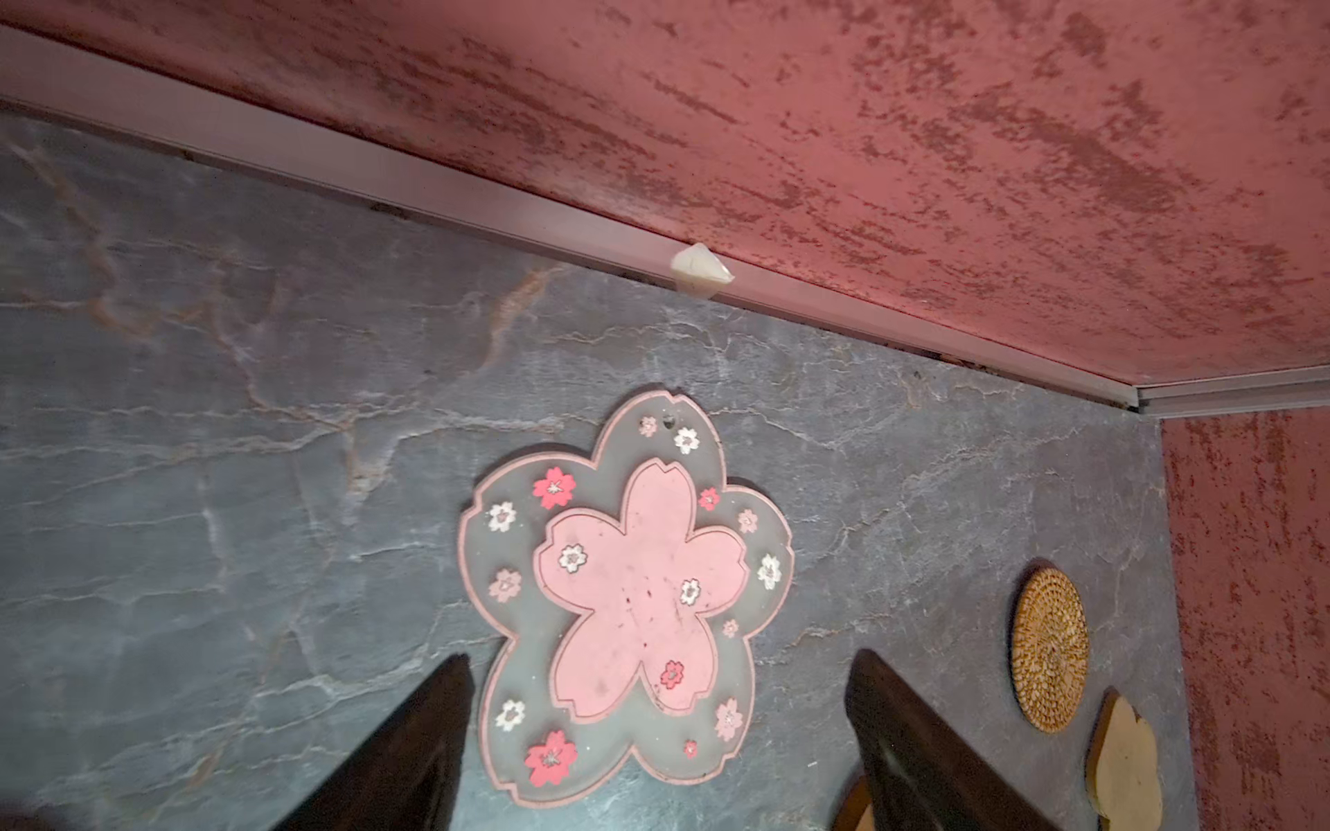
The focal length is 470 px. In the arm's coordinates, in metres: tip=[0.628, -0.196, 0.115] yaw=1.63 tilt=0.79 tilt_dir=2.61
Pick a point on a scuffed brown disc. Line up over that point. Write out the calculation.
Scuffed brown disc: at (1050, 642)
Where the gripper would land: (539, 592)
Gap right in the picture ≈ 0.381 m
Gap up in the picture ≈ -0.069 m
Picture right, in the arm's axes = (cos(yaw), sin(yaw)) = (cos(1.63), sin(1.63)) = (-0.059, 0.998)
Picture up, in the arm's axes = (-sin(yaw), cos(yaw)) = (-0.998, -0.059)
Move = gap right × picture right + gap up × picture up = 0.381 × (-0.059, 0.998) + (-0.069) × (-0.998, -0.059) = (0.046, 0.384) m
New position = tip + move = (0.628, -0.196) + (0.046, 0.384) = (0.674, 0.188) m
Length of the move = √(0.046² + 0.384²) = 0.387 m
Lined up before the move (within 0.02 m)? 0.387 ≥ 0.02, so no
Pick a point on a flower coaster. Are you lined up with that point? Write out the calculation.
Flower coaster: at (630, 561)
Where the gripper would land: (539, 592)
Gap right in the picture ≈ 0.039 m
Gap up in the picture ≈ 0.008 m
Picture right, in the arm's axes = (cos(yaw), sin(yaw)) = (cos(1.63), sin(1.63)) = (-0.059, 0.998)
Picture up, in the arm's axes = (-sin(yaw), cos(yaw)) = (-0.998, -0.059)
Move = gap right × picture right + gap up × picture up = 0.039 × (-0.059, 0.998) + 0.008 × (-0.998, -0.059) = (-0.010, 0.038) m
New position = tip + move = (0.628, -0.196) + (-0.010, 0.038) = (0.618, -0.158) m
Length of the move = √((-0.010)² + 0.038²) = 0.039 m
Lined up (within 0.02 m)? 0.039 ≥ 0.02, so no
